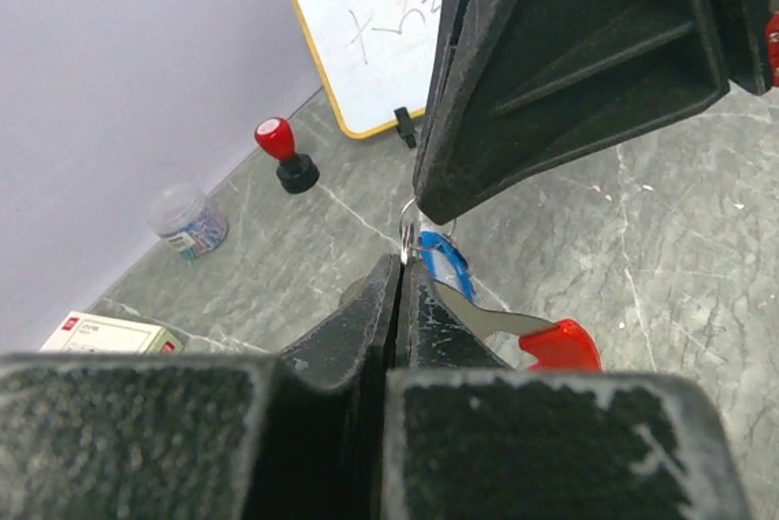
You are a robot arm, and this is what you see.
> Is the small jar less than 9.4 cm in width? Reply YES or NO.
YES
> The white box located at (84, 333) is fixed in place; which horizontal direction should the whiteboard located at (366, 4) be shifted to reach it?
left
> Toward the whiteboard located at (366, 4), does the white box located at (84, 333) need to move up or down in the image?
up
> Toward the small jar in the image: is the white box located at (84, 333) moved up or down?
up
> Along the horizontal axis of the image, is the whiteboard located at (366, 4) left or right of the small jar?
right
